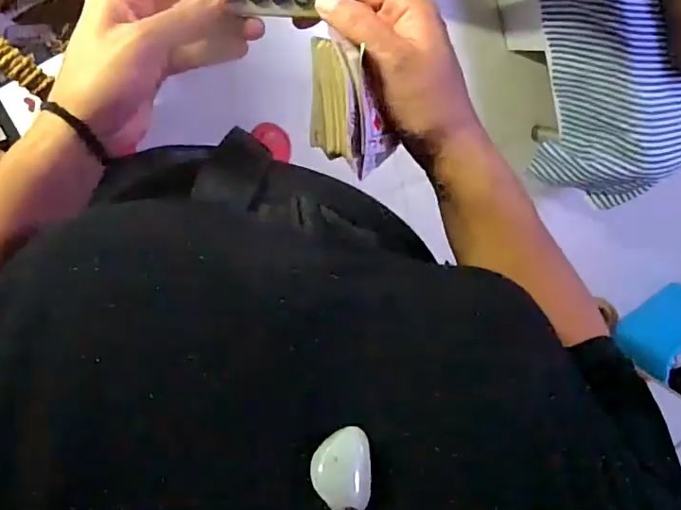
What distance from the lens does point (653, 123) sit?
4.120ft

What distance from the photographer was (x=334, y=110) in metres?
0.279

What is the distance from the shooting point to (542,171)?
146.9 cm

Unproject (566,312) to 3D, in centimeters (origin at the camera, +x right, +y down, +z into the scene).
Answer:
(13.6, 3.3, 33.0)

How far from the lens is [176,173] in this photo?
0.973 feet

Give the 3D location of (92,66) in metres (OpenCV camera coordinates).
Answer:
(-0.118, -0.093, 0.254)

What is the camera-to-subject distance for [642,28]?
1155 mm

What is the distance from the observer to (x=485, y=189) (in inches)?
12.19

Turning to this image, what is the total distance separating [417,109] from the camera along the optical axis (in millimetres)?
292

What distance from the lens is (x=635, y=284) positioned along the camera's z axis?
2092 mm

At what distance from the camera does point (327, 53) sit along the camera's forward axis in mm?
277
